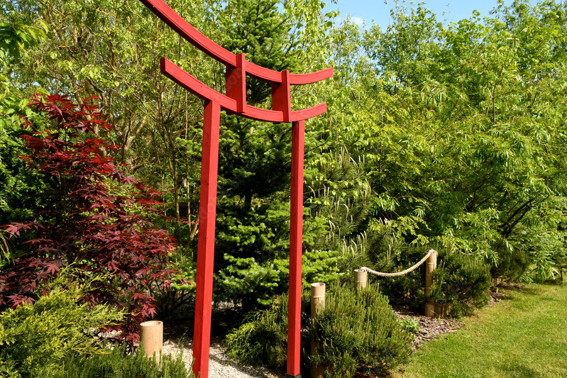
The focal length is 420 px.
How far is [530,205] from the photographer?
7902 millimetres

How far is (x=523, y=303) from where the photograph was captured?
740 centimetres

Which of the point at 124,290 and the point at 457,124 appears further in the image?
the point at 457,124

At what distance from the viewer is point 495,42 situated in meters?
8.24

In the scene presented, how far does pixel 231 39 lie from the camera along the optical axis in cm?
538

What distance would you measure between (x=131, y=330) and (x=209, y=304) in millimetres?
1169

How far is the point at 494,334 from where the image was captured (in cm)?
577

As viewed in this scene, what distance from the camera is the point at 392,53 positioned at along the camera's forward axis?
1686 cm

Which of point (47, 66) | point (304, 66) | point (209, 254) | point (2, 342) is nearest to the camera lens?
point (2, 342)

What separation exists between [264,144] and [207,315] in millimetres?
2422

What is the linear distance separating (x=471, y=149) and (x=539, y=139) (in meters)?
1.11

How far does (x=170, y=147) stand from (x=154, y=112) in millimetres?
670

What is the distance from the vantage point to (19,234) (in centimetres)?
353

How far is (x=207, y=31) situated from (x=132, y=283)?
4.16 m

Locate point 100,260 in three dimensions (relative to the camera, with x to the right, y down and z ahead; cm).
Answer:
(-170, 66, 386)

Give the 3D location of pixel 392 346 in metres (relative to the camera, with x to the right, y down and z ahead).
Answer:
(1.09, 1.58, 4.15)

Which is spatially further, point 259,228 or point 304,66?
point 304,66

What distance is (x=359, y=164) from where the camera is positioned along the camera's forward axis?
7622 millimetres

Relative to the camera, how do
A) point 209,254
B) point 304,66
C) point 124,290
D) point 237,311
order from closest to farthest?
1. point 209,254
2. point 124,290
3. point 237,311
4. point 304,66

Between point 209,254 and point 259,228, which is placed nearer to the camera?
point 209,254

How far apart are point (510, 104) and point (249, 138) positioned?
17.2 ft

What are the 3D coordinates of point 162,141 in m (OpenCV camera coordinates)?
(-2.30, -0.90, 7.90)

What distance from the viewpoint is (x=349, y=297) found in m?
4.42
